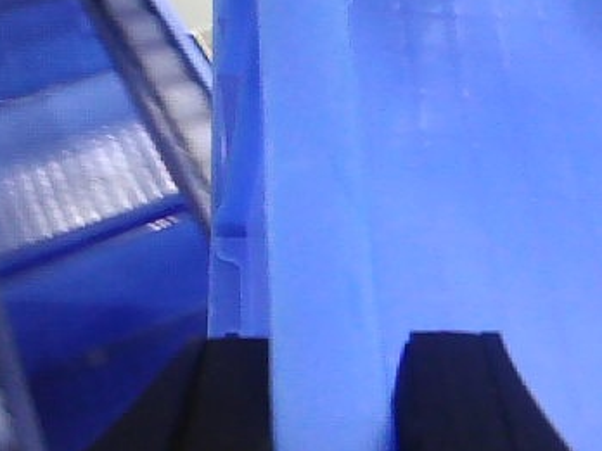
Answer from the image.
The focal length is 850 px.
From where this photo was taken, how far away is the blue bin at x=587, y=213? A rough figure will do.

13 in

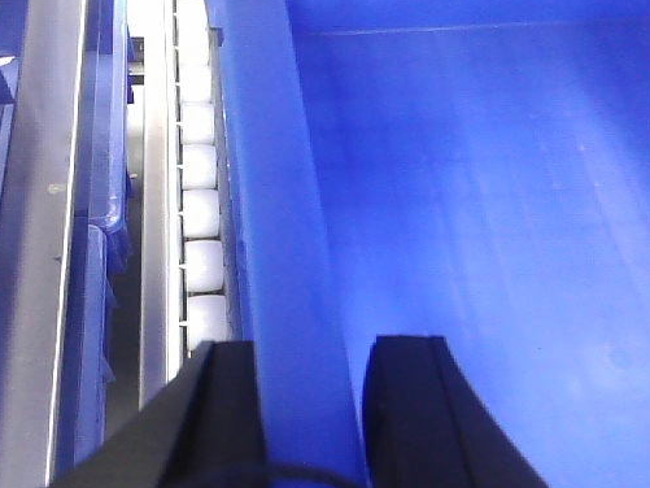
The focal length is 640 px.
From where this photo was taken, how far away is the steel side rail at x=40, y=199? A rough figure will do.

14 in

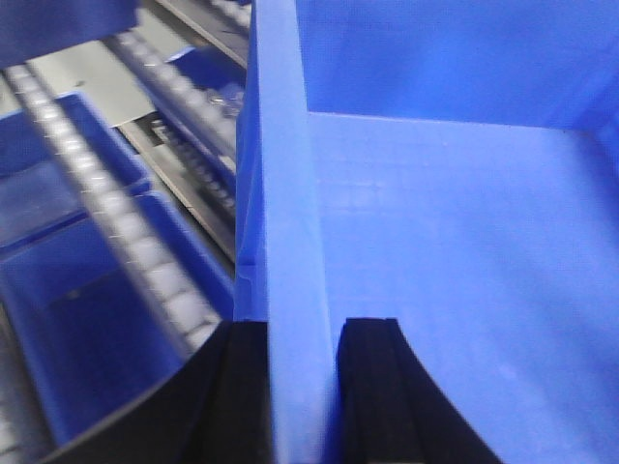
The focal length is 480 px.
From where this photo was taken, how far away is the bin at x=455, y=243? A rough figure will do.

13 in

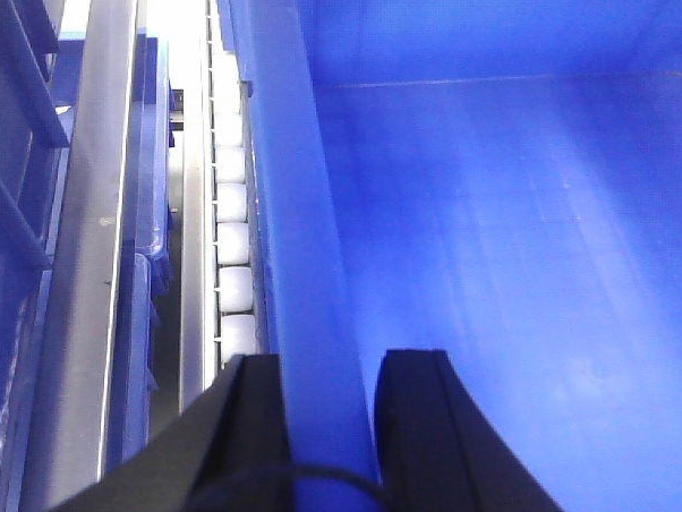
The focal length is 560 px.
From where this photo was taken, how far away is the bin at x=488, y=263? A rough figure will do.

12 in

